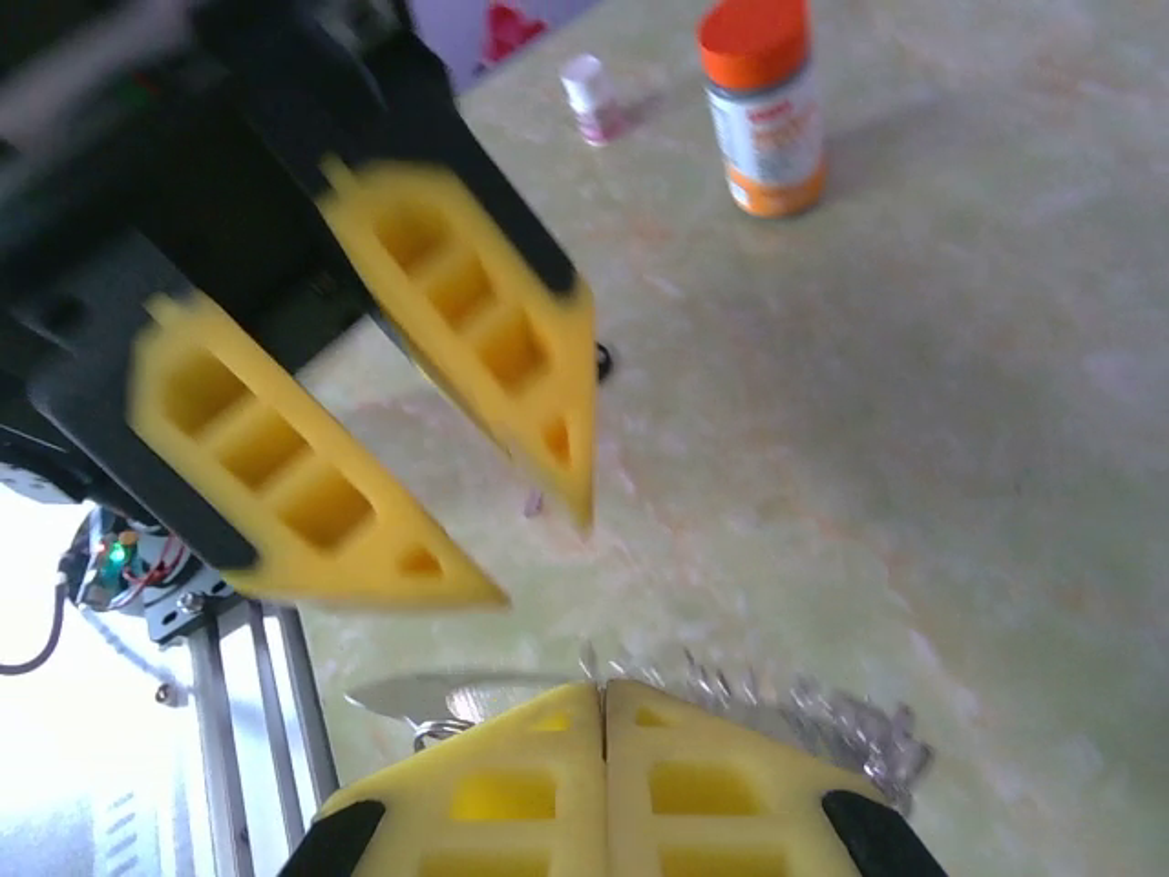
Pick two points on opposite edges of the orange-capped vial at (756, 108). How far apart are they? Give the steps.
Real size ≈ 5.1 cm
Endpoints: (711, 113), (816, 102)
Size in the image = √((816 - 711)² + (113 - 102)²) = 106 px
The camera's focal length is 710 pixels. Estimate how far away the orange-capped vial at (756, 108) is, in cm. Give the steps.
Distance from the camera = focal length × real size / size in the image = 710 × 5.1 / 106 = 34.2 cm
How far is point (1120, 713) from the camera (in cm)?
24.9
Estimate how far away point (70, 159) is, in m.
0.10
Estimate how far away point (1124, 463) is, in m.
0.29
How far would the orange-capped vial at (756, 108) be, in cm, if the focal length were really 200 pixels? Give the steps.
Distance from the camera = focal length × real size / size in the image = 200 × 5.1 / 106 = 9.6 cm
